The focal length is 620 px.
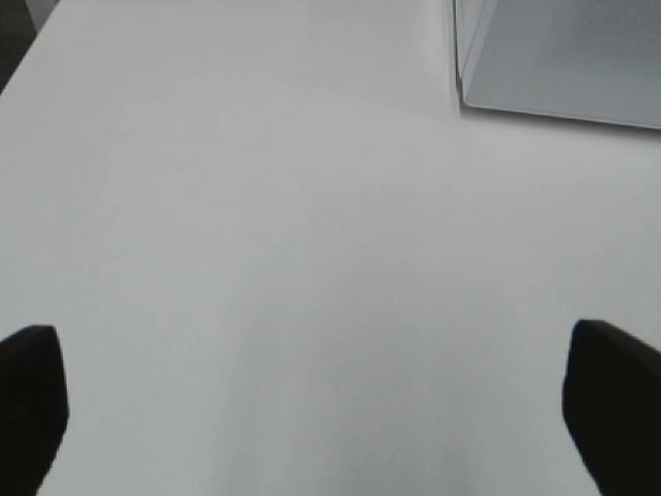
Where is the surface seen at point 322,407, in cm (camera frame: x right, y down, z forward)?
(-0.5, 9.3, 37.3)

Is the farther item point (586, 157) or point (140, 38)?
point (140, 38)

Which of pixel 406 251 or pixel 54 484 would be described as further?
pixel 406 251

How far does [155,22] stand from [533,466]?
48.6 cm

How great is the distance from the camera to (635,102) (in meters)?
0.501

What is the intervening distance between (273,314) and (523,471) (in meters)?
0.171

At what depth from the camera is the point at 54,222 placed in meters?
0.435

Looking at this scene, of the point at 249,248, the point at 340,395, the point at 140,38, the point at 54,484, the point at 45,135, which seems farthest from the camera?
the point at 140,38

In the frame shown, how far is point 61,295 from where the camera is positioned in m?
0.402

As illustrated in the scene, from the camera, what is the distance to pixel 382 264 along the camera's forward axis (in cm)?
43.6

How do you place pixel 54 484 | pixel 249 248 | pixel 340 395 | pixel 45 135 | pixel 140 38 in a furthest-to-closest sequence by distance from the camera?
pixel 140 38, pixel 45 135, pixel 249 248, pixel 340 395, pixel 54 484

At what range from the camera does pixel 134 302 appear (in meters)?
0.403

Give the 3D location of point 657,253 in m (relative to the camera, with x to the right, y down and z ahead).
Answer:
(0.236, 0.003, 0.460)

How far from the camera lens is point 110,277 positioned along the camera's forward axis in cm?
41.2

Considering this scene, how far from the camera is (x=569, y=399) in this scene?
12.5cm

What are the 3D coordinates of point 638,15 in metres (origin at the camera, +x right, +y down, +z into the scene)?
(0.215, -0.163, 0.433)

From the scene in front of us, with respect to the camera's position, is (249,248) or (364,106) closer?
(249,248)

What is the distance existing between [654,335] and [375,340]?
184 mm

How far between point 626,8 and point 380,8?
251 millimetres

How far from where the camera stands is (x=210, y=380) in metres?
0.377

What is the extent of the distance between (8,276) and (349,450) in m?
0.245

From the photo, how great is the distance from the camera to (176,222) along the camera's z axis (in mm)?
444

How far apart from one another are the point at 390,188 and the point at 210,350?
186 mm
